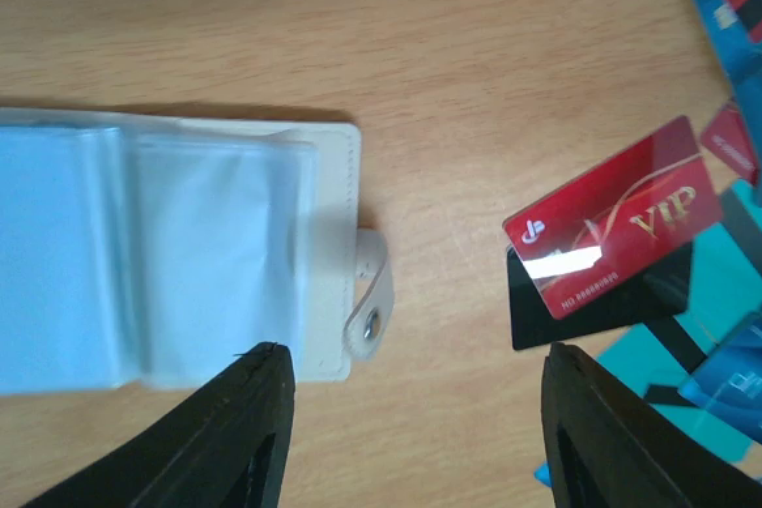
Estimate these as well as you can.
What's the left-right separation from the fingertips to the black card, in centimeters?

Right 10.6 centimetres

how far ahead along the gripper direction is the black card
I need it in centimeters.

Roughly 11.6 centimetres

